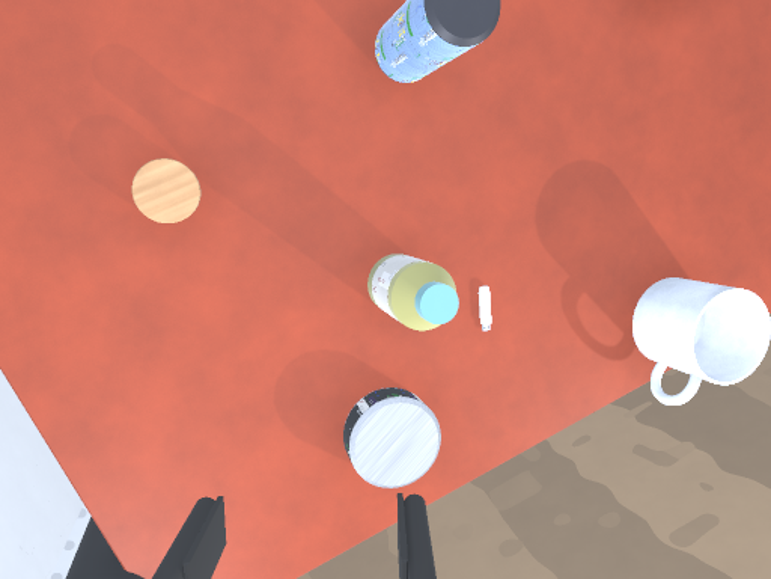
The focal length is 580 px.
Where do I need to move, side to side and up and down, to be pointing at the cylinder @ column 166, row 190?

14.5 centimetres to the left, then 8.4 centimetres up

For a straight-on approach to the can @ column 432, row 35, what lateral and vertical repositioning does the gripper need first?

5.3 centimetres to the right, then 18.4 centimetres up

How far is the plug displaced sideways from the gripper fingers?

11.8 centimetres to the right

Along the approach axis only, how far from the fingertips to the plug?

around 39.9 centimetres

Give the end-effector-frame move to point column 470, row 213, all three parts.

10.2 centimetres to the right, then 6.4 centimetres up, then 40.3 centimetres forward

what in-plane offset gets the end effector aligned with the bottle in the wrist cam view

4.3 centimetres to the right, then 1.0 centimetres up

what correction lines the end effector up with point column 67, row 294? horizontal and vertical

22.7 centimetres to the left, then 0.4 centimetres up

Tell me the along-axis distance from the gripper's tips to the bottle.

around 29.1 centimetres

